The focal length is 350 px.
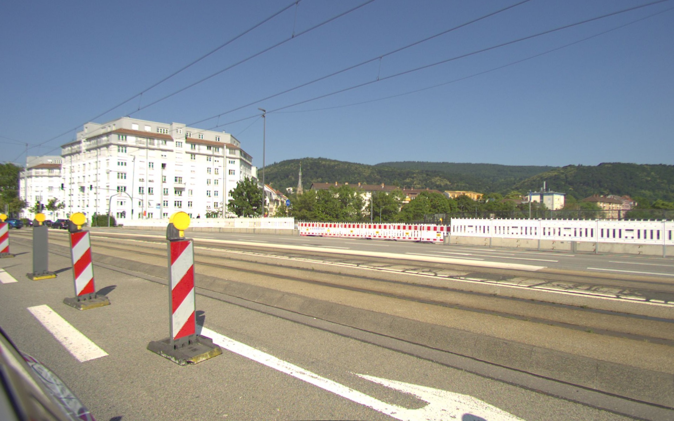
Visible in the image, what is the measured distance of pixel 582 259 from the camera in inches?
490

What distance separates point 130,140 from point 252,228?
61.0m

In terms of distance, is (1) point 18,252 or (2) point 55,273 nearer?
(2) point 55,273

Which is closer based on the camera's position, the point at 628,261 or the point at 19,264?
the point at 19,264

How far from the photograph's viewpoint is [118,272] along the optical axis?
28.4 feet

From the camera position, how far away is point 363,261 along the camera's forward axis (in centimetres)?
954

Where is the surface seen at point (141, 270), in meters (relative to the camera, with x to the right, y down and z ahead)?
(-4.74, 1.49, 8.71)

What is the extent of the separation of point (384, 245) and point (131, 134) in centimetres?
7869

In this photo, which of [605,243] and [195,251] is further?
[605,243]

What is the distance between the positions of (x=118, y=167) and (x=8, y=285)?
80056 millimetres

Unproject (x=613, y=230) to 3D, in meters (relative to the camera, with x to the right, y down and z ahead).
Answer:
(11.92, 0.89, 14.83)

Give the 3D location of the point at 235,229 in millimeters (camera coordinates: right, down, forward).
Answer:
(-9324, 1897, 33707)

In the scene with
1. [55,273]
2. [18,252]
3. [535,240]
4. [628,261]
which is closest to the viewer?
[55,273]

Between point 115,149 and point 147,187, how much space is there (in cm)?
987

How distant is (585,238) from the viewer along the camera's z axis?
15.4m

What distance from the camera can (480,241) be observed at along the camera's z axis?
59.7 ft

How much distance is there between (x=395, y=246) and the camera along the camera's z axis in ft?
60.7

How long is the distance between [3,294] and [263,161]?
3023 cm

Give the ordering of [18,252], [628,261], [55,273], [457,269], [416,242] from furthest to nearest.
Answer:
1. [416,242]
2. [18,252]
3. [628,261]
4. [55,273]
5. [457,269]

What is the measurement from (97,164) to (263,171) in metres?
63.3

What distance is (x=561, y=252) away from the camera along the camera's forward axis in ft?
50.4

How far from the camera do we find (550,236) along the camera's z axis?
16286 mm

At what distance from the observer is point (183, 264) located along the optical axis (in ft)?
30.0
